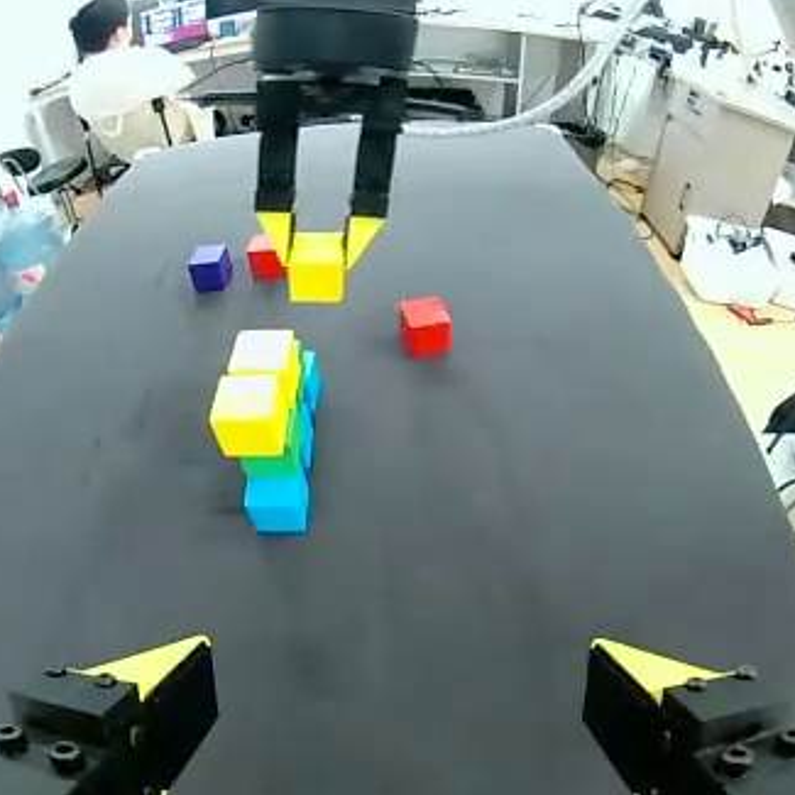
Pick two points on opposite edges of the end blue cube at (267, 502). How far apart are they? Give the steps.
Actual span: about 3.4 cm
Endpoints: (245, 502), (306, 502)
Apparent span = 306 - 245 = 61 px
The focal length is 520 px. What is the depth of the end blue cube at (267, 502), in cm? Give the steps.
Depth = focal length * actual span / apparent span = 520 * 3.4 / 61 = 29.0 cm
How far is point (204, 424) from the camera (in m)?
0.34
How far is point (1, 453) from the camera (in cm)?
33.0
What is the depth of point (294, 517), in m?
0.28
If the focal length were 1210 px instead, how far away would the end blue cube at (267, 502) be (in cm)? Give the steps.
Depth = focal length * actual span / apparent span = 1210 * 3.4 / 61 = 67.4 cm
